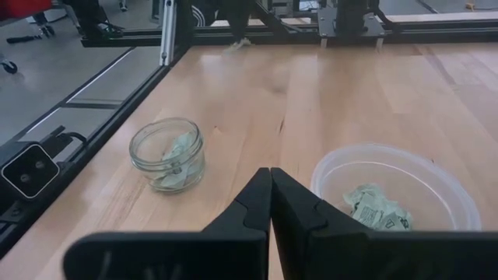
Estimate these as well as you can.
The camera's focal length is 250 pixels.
Width-wise, the jar near (166,144) comes in at 6.4 centimetres.
The jar near (166,144) is at a depth of 27.1 centimetres.
